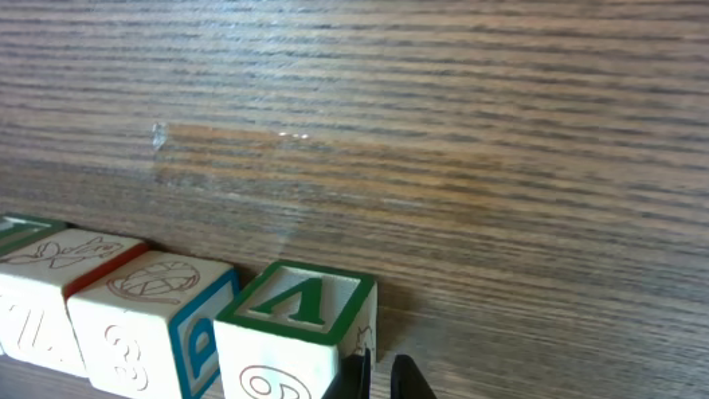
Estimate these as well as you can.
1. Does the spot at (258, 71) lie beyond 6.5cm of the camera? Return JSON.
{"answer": true}
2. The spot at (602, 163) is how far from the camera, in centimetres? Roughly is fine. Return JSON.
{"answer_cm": 9}
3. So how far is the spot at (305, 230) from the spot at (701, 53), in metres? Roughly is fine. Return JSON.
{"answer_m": 0.09}
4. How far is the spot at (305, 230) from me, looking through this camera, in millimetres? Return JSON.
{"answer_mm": 114}
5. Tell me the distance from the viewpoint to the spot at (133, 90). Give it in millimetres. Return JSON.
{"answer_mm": 116}
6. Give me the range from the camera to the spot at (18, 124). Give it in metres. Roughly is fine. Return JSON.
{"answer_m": 0.13}
